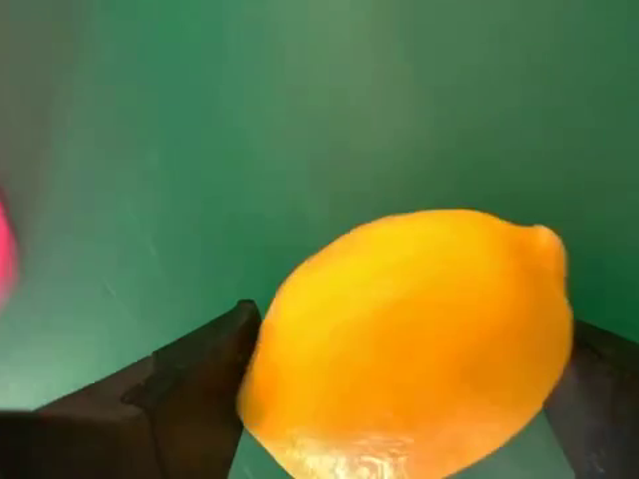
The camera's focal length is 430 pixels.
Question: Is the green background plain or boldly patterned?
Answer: Plain, without a bold pattern

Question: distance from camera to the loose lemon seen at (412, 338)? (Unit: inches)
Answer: 2.8

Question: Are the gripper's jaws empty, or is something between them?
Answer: Something is between them

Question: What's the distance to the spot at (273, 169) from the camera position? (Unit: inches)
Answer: 4.3

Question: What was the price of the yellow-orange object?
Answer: Cannot be determined from the photo

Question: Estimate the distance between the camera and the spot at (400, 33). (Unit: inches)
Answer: 4.0

